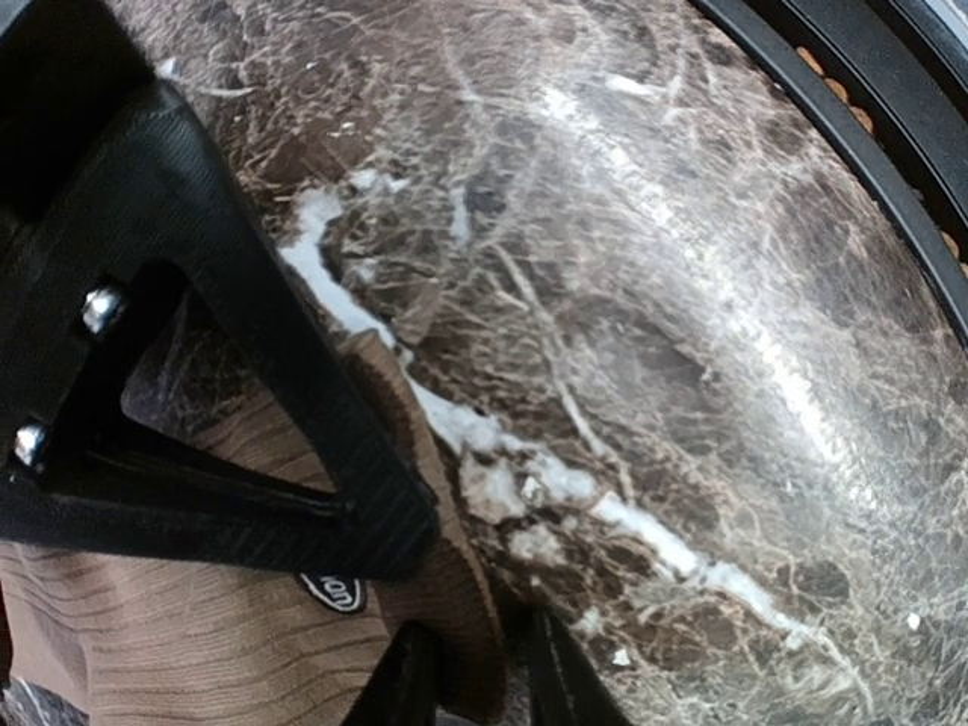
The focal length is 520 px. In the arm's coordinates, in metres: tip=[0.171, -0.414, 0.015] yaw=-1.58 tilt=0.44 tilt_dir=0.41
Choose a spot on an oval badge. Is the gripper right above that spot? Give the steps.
Oval badge: at (341, 593)
Spot straight below the gripper: (483, 640)
Error right in the picture ≈ -0.030 m
Error up in the picture ≈ 0.007 m
Picture right, in the arm's axes = (cos(yaw), sin(yaw)) = (cos(-1.58), sin(-1.58)) = (-0.009, -1.000)
Picture up, in the arm's axes = (-sin(yaw), cos(yaw)) = (1.000, -0.009)
Move = error right * picture right + error up * picture up = -0.030 * (-0.009, -1.000) + 0.007 * (1.000, -0.009) = (0.007, 0.030) m
Goal = tip + move = (0.171, -0.414) + (0.007, 0.030) = (0.178, -0.384) m
Distance to move = sqrt(0.007^2 + 0.030^2) = 0.031 m
Lined up (within 0.02 m)? 0.031 >= 0.02, so no
